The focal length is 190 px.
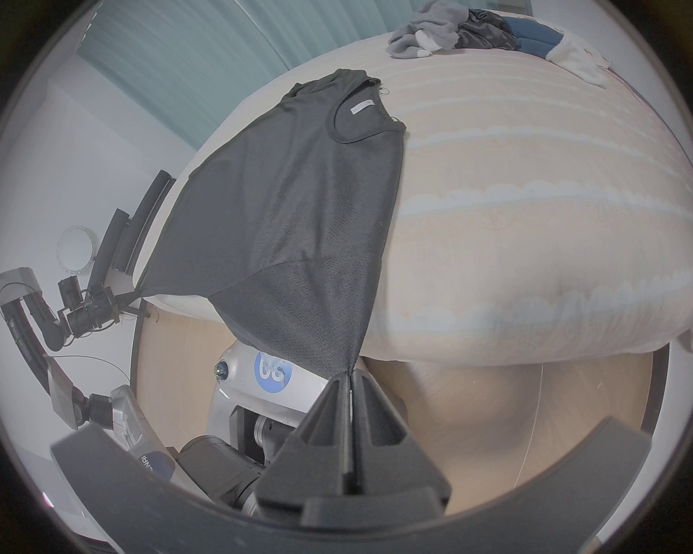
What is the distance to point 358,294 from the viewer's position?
0.377 feet

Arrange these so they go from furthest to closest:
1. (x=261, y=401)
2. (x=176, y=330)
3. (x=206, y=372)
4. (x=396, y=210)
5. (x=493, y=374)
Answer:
(x=176, y=330)
(x=206, y=372)
(x=493, y=374)
(x=261, y=401)
(x=396, y=210)

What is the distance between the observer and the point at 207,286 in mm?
198

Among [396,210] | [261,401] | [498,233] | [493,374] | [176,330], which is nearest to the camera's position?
[498,233]

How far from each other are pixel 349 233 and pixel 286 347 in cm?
9.7

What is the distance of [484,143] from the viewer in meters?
0.113

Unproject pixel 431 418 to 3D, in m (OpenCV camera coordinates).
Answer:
(0.221, 0.368, 0.388)

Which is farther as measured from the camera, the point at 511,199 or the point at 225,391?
the point at 225,391

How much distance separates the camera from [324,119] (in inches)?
8.22

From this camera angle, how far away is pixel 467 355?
0.338ft

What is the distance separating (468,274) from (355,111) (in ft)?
0.792

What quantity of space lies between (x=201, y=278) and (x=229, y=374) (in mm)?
269

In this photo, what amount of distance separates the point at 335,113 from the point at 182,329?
146.5 centimetres

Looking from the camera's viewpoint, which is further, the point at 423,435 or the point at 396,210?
the point at 423,435

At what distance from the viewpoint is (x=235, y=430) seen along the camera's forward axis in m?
0.319

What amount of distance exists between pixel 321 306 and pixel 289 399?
0.855 ft

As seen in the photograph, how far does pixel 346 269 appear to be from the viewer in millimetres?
125

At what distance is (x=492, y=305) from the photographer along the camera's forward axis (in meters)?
0.088

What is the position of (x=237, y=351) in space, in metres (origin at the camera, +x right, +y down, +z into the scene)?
(-0.246, 0.169, 0.372)

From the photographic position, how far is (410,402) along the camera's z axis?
42.6cm

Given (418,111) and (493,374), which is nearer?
(418,111)

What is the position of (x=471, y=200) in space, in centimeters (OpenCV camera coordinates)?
(8.4, -5.1, 10.6)

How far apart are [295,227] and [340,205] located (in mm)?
46
